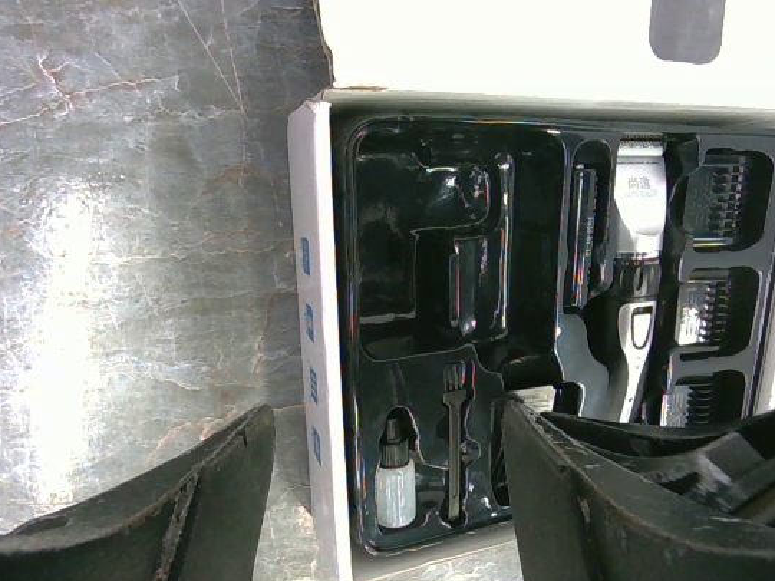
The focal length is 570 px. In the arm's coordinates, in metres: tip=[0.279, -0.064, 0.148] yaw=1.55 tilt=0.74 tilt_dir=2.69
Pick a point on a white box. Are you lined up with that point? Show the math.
White box: pixel (576, 60)
Spot straight below the gripper: (309, 346)
Offset right in the image ≈ 0.111 m
Offset up in the image ≈ 0.115 m
Image right, in the arm's axes = (cos(yaw), sin(yaw)) = (cos(1.55), sin(1.55)) = (0.021, 1.000)
Image up, in the arm's axes = (-sin(yaw), cos(yaw)) = (-1.000, 0.021)
Move = offset right × image right + offset up × image up = 0.111 × (0.021, 1.000) + 0.115 × (-1.000, 0.021) = (-0.113, 0.113) m
New position = tip + move = (0.279, -0.064) + (-0.113, 0.113) = (0.166, 0.049) m
Length of the move = √((-0.113)² + 0.113²) = 0.160 m
Lined up (within 0.02 m)? 0.160 ≥ 0.02, so no
